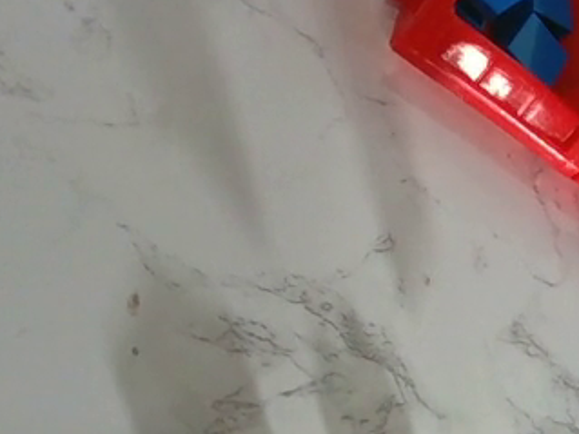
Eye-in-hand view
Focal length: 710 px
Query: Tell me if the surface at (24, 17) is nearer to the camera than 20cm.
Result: No.
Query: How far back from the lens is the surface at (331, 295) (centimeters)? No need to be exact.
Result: Depth: 29cm.
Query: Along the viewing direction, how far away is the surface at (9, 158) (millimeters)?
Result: It's 239mm away.
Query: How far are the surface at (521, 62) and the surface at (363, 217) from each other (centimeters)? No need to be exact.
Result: Close to 12cm.
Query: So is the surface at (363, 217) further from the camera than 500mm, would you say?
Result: No.
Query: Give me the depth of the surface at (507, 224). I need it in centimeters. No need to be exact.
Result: It's about 36cm away.
